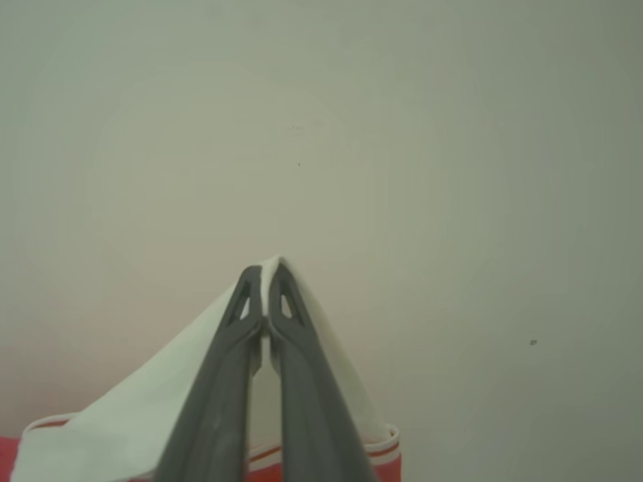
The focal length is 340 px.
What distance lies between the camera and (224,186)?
325 mm

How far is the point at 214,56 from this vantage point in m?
0.297

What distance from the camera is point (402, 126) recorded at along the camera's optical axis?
0.300m

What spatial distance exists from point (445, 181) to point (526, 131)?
0.224 feet

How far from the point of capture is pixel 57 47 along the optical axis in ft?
0.978

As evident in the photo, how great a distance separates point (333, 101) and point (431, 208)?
12.6cm

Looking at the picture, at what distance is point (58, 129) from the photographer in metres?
0.316

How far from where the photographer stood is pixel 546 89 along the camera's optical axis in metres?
0.280

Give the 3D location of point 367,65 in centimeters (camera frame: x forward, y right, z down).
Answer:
(29.2, 3.7, -14.3)

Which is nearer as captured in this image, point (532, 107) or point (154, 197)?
point (532, 107)

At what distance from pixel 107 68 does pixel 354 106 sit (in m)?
0.230

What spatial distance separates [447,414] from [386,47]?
316mm

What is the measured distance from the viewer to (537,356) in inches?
11.41

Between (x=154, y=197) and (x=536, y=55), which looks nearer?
(x=536, y=55)

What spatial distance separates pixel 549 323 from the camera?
0.287 meters

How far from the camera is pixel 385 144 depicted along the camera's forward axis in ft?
1.001

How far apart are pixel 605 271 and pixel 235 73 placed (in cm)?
34.2

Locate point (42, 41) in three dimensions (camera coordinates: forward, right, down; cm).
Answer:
(29.8, -26.7, -19.4)

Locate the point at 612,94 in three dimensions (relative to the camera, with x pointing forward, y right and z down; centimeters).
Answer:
(27.6, 21.7, -10.9)

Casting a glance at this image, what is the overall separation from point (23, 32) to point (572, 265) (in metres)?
0.533
